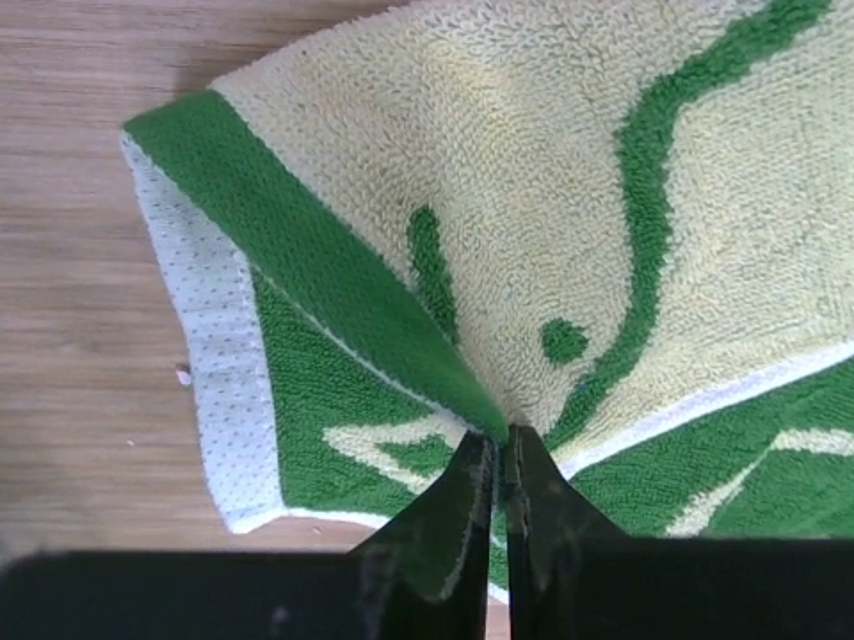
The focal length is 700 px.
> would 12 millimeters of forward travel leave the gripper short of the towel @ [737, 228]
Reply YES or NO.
YES
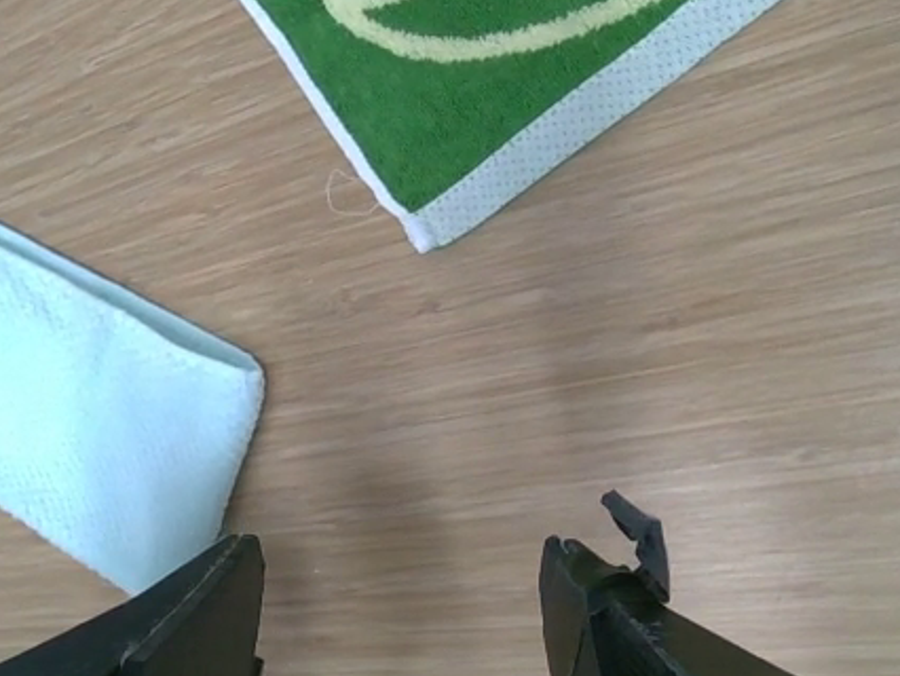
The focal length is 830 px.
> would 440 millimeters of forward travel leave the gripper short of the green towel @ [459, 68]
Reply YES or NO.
NO
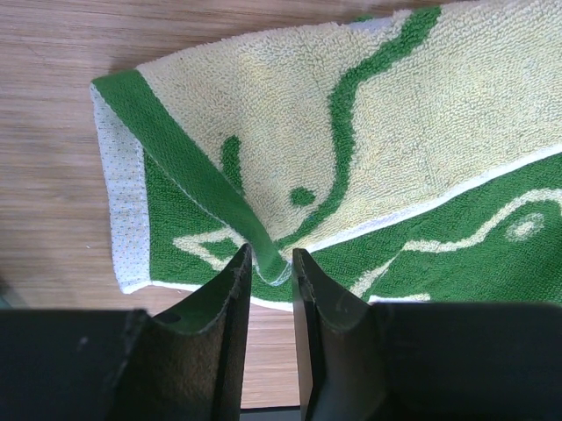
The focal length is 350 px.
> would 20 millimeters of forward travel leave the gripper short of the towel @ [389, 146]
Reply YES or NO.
YES
